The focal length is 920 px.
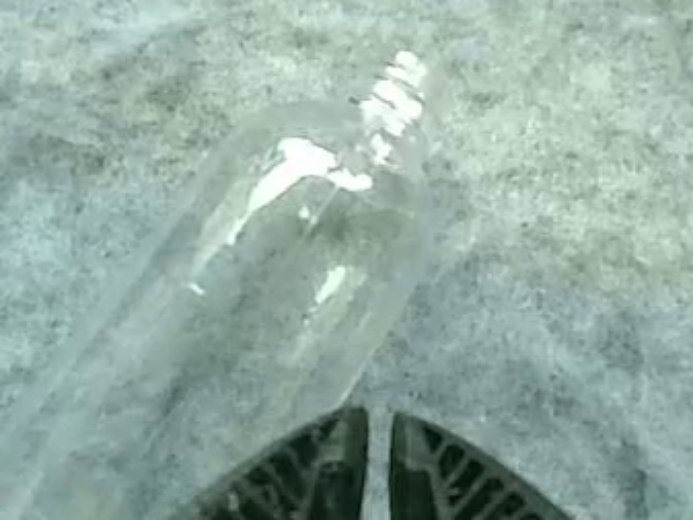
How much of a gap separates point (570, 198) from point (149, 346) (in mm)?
86

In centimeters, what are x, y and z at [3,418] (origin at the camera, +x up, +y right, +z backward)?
(-3.0, -6.4, -18.2)

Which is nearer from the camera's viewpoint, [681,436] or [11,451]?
[681,436]

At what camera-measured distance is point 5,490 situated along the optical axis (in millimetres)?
177

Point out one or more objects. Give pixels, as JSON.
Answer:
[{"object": "clear bottle", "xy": [260, 280]}]

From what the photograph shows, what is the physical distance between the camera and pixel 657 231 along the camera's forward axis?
0.173 meters

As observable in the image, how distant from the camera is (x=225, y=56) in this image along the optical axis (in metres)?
0.205

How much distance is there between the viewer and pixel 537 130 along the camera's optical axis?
18.5 cm

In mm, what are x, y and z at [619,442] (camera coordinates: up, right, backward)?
(-32, 48, -160)

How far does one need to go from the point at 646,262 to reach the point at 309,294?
0.213 feet

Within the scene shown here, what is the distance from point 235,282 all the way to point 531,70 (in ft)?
0.245

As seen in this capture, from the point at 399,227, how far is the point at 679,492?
0.071m

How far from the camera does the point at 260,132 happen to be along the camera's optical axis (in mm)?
196

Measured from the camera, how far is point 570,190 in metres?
0.179

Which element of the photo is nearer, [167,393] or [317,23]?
[167,393]

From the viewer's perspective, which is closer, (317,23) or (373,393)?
(373,393)

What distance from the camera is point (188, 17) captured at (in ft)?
0.689

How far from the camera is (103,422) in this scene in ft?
0.585
